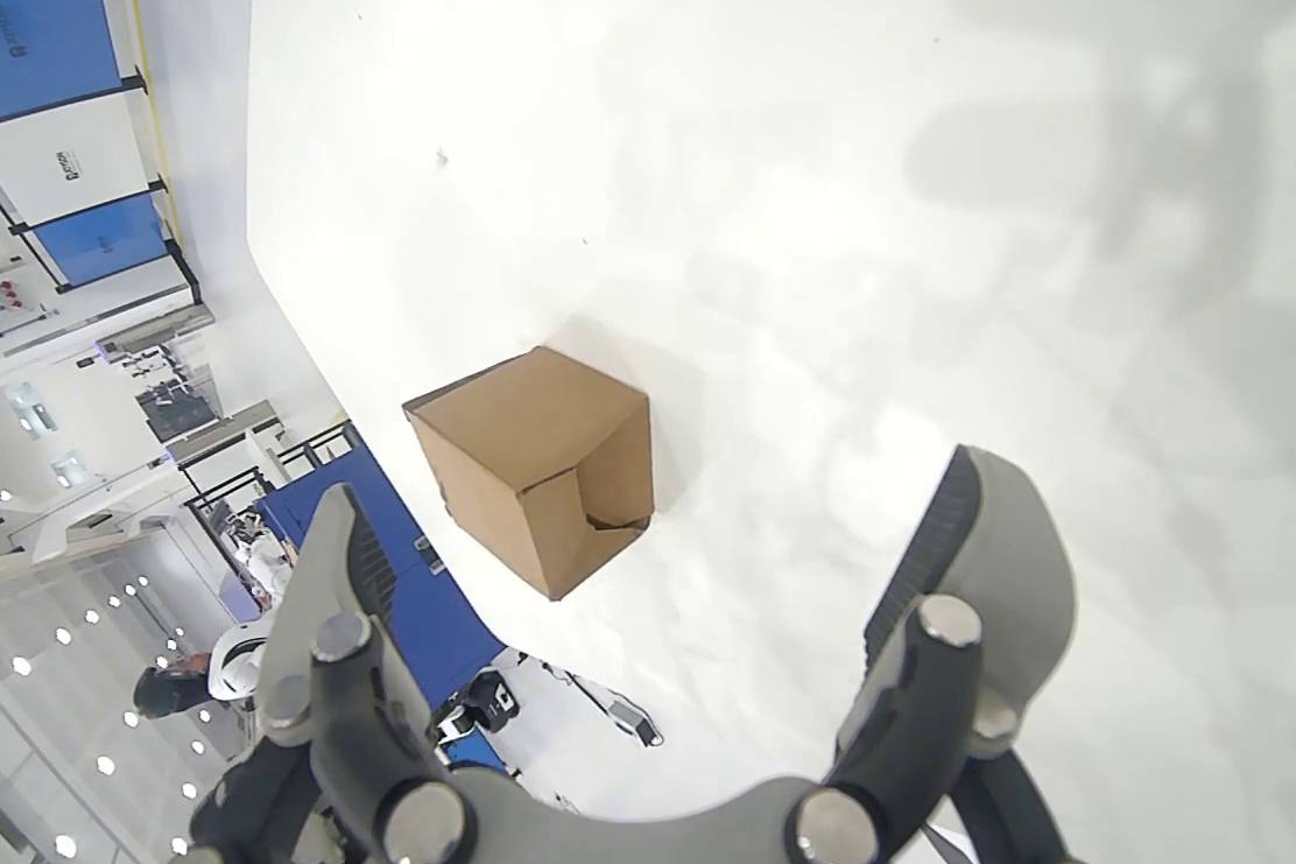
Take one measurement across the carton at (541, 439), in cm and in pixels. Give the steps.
True span ≈ 11.9 cm
Edges: (508, 361), (597, 571)
Apparent span = √((597 - 508)² + (571 - 361)²) = 228 px
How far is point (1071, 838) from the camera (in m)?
0.22
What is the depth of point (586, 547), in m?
0.27
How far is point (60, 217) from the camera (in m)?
3.66
